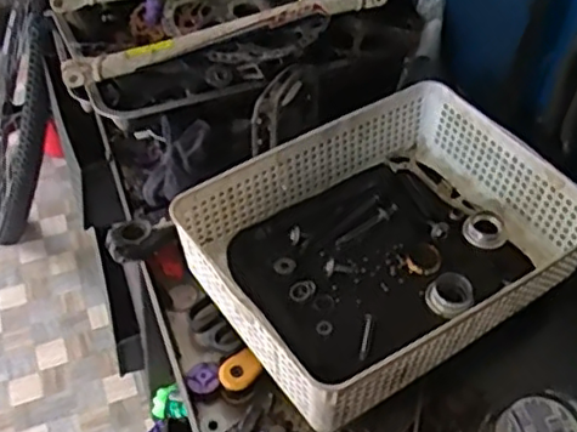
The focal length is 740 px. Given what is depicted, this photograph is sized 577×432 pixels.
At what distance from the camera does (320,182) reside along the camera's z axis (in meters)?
0.769

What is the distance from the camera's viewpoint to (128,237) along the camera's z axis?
29.31 inches

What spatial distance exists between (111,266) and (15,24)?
0.873m

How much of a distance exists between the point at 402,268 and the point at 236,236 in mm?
167

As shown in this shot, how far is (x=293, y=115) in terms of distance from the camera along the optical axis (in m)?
0.751

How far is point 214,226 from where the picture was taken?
71.4 cm

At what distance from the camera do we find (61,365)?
1659 mm

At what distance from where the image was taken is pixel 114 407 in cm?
157.2

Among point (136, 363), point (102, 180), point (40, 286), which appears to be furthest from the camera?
point (40, 286)

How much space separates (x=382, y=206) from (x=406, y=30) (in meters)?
0.245

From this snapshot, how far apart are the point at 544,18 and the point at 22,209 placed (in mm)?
1281

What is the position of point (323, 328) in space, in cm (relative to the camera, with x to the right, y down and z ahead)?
(3.2, 10.1, 66.0)

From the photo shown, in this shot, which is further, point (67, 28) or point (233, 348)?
point (67, 28)

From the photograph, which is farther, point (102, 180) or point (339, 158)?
point (102, 180)

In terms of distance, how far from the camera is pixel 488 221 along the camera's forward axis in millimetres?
730

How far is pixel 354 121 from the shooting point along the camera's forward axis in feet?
2.457

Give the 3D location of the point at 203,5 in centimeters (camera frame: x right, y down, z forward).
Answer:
(-10.4, -25.7, 89.3)

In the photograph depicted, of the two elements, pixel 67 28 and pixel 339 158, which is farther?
pixel 67 28

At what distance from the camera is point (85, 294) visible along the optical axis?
1.754 meters

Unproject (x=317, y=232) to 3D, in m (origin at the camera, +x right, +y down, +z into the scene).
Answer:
(0.029, 0.016, 0.726)

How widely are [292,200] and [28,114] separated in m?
1.042

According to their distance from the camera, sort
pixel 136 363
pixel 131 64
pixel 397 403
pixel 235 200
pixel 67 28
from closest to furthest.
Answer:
pixel 397 403 → pixel 235 200 → pixel 131 64 → pixel 67 28 → pixel 136 363

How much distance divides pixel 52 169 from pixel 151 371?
2.862 ft
